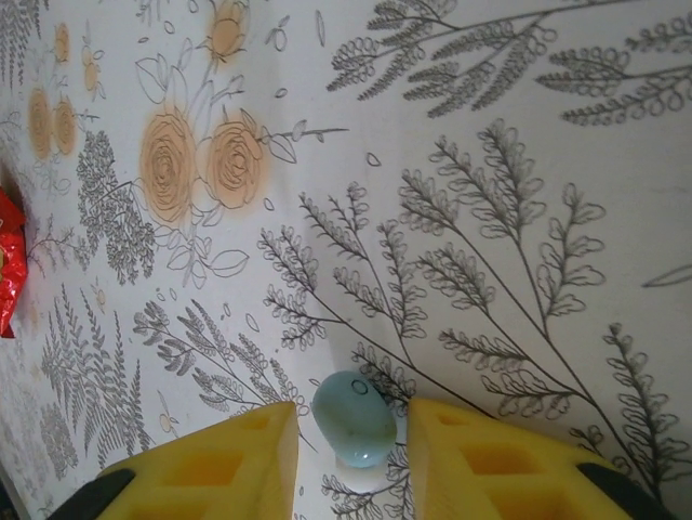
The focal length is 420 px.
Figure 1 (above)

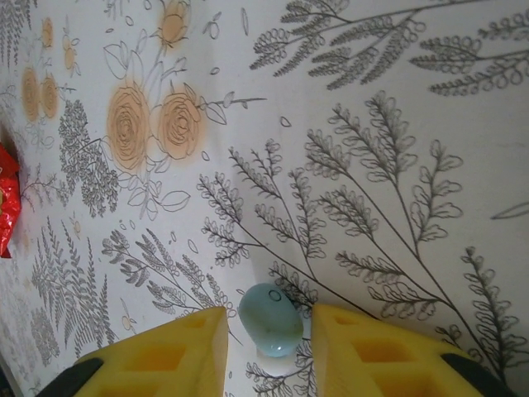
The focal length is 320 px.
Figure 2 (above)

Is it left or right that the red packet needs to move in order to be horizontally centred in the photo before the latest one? right
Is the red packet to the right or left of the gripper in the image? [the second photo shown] left
